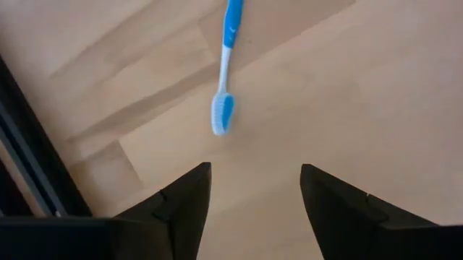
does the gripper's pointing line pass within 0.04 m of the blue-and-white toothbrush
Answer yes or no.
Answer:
yes
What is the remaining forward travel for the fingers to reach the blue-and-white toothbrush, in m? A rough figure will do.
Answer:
0.07 m
